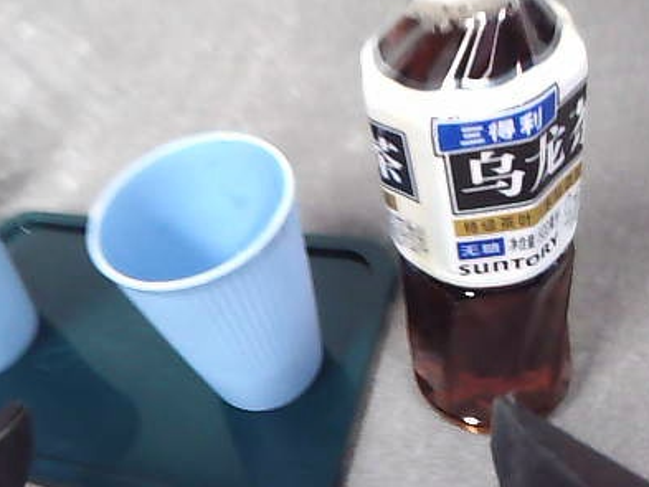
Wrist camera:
The oolong bottle at 476,151 — depth?
1: 32.4cm 2: 12.5cm 3: 20.1cm
3

What's the z-distance of the spot at pixel 40,370 from the camera?
1: 64.4cm 2: 37.8cm 3: 22.2cm 4: 13.0cm
2

Given the spot at pixel 235,486 and the spot at pixel 337,147, return the one farther from the camera.
1: the spot at pixel 337,147 2: the spot at pixel 235,486
1

In this picture, how far from the camera is the spot at pixel 445,463?
1: 57.4cm 2: 106.4cm 3: 30.9cm 4: 16.7cm
3

